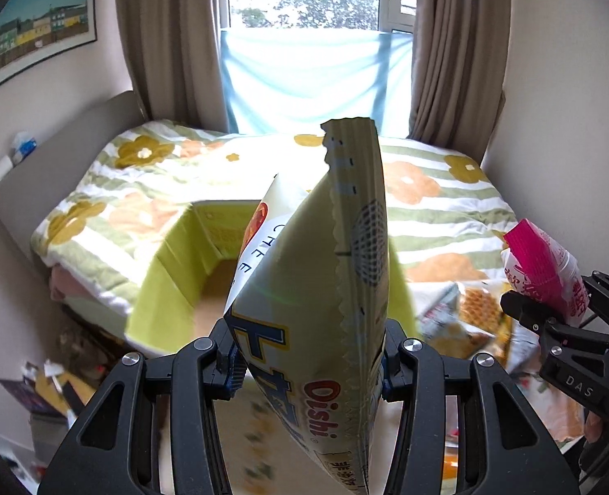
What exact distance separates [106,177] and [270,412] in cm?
104.6

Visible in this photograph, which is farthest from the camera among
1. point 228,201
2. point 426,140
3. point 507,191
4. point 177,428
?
point 426,140

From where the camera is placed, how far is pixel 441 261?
0.639 metres

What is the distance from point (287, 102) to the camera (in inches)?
48.62

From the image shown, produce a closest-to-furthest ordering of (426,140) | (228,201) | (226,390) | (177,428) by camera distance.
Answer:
1. (177,428)
2. (226,390)
3. (228,201)
4. (426,140)

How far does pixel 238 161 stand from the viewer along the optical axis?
1.006m

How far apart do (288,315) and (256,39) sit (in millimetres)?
1477

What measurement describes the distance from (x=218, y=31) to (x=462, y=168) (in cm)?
144.7

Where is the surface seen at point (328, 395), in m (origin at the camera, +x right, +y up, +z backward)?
(0.008, -0.048, -0.071)

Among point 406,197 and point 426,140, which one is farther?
point 426,140

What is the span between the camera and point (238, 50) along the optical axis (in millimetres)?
1026

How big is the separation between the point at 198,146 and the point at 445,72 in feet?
4.418

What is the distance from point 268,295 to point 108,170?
1166 millimetres

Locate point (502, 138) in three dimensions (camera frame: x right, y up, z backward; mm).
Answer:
(1077, 580, -959)

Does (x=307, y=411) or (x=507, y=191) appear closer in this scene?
(x=307, y=411)

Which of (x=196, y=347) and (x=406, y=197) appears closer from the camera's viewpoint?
(x=196, y=347)

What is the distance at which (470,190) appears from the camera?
3.021 feet

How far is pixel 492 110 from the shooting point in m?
0.962

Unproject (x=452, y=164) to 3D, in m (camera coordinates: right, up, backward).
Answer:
(0.739, 0.405, -1.054)

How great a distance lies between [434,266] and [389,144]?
759 millimetres

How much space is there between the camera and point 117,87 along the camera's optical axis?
889mm

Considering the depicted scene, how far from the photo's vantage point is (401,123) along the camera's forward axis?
126.4 centimetres

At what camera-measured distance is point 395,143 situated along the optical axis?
1145 millimetres
